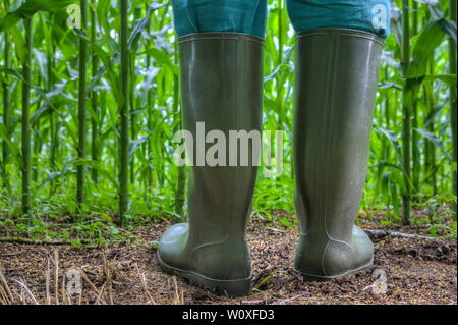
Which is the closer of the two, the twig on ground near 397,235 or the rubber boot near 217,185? The rubber boot.
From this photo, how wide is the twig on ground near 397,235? 1.0 cm.
